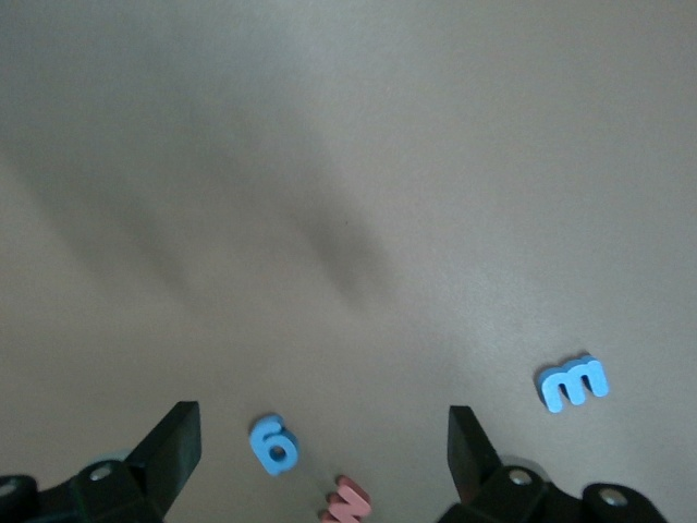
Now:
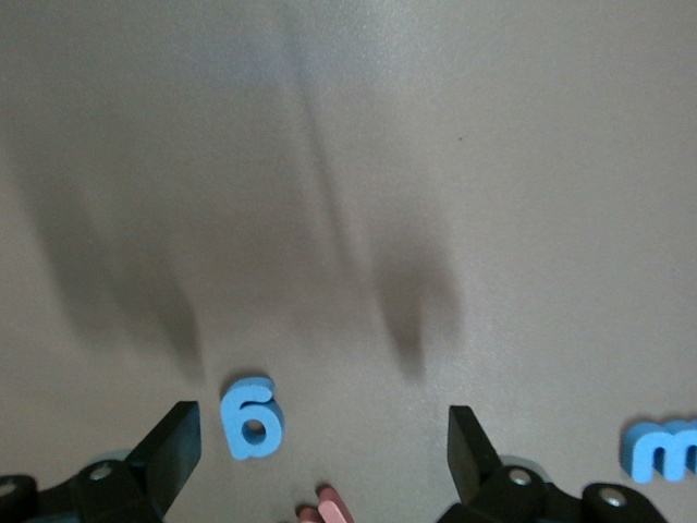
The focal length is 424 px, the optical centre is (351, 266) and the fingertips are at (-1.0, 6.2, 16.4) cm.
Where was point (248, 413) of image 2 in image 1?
[271, 441]
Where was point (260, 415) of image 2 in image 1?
[279, 441]
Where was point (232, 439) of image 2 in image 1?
[264, 462]
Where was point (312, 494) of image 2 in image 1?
[333, 485]
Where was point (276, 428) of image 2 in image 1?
[292, 448]
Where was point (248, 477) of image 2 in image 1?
[285, 485]
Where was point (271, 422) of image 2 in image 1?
[288, 444]
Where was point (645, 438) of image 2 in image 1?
[548, 380]
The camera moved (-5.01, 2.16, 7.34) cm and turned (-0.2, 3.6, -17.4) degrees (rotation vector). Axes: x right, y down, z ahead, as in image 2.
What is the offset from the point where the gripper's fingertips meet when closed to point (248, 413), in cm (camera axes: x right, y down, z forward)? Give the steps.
Match in image 1: (271, 441)
Lens distortion: small
Corrected for the turn = (271, 441) rotated by (0.2, -3.6, 17.4) degrees = (194, 406)
Parallax in x = 194 − 248 = -54 px
Pixels from centre = 194 − 351 = -157 px
Depth = (focal length × move right − pixels from centre × move ahead) / parallax = (424 × (-5.01) − (-157) × 7.34) / (-54) = (-2124.24 − (-1152.38)) / (-54) = -971.86 / (-54) = 18.0 cm
Right of the camera = (x − centre x) × depth / focal length = (248 − 351) × 18.0 / 424 = -4.4 cm
Down from the camera = (y − centre y) × depth / focal length = (413 − 266) × 18.0 / 424 = 6.2 cm
Offset = (right, down, depth) − fingertips = (-4.4, 6.2, 18.0) − (-1.0, 6.2, 16.4) = (-3.4, 0.0, 1.6) cm
Between the fingers? no
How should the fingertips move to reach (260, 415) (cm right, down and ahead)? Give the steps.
Match in image 1: (279, 441)
Lens distortion: small
Corrected for the turn = (279, 441) rotated by (0.2, -3.6, 17.4) degrees = (202, 408)
Parallax in x = 202 − 260 = -58 px
Pixels from centre = 202 − 351 = -149 px
Depth = (focal length × move right − pixels from centre × move ahead) / parallax = (424 × (-5.01) − (-149) × 7.34) / (-58) = (-2124.24 − (-1093.66)) / (-58) = -1030.58 / (-58) = 17.8 cm
Right of the camera = (x − centre x) × depth / focal length = (260 − 351) × 17.8 / 424 = -3.8 cm
Down from the camera = (y − centre y) × depth / focal length = (415 − 266) × 17.8 / 424 = 6.3 cm
Offset = (right, down, depth) − fingertips = (-3.8, 6.3, 17.8) − (-1.0, 6.2, 16.4) = (-2.8, 0.1, 1.4) cm
Between the fingers? maybe
